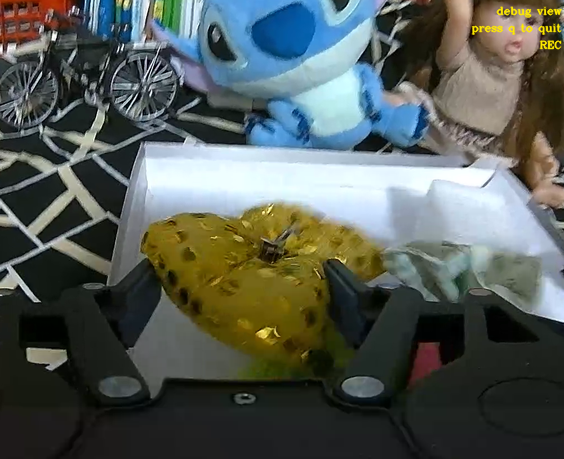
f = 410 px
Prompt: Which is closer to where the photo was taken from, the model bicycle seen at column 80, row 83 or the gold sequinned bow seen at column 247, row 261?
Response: gold sequinned bow

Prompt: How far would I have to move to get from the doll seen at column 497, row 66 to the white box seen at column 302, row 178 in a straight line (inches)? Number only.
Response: 8.9

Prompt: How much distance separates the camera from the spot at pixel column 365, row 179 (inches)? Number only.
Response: 11.9

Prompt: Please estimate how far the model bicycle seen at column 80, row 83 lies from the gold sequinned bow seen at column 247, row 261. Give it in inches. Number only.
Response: 11.3

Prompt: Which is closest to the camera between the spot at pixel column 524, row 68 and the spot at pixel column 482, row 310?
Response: spot at pixel column 482, row 310

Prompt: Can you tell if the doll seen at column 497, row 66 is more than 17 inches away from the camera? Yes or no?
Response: No

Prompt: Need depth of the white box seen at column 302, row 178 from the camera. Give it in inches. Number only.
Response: 11.5

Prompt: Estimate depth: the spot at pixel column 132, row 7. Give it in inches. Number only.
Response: 13.1

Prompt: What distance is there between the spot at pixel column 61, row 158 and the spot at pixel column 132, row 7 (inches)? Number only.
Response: 6.4

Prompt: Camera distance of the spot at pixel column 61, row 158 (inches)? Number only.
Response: 11.4

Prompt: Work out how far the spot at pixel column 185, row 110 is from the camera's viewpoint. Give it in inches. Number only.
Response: 15.3

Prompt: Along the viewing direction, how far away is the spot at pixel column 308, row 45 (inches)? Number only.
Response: 10.8

